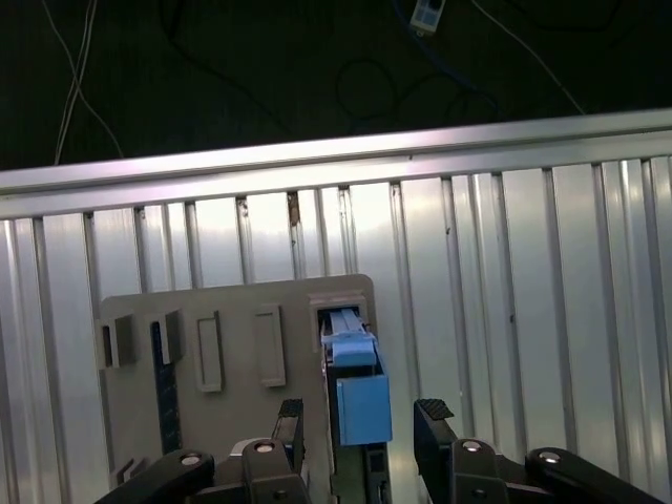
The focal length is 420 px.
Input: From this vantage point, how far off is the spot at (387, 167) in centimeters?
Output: 32.4 cm
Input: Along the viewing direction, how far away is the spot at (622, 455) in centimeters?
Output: 32.5 cm
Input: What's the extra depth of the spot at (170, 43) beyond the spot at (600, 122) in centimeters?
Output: 83.4 cm
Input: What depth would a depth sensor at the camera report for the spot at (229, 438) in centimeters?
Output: 31.4 cm
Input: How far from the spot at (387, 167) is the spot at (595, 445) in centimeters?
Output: 27.2 cm
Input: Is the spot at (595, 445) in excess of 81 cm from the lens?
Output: nope
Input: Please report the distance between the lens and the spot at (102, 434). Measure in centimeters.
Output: 32.1 cm
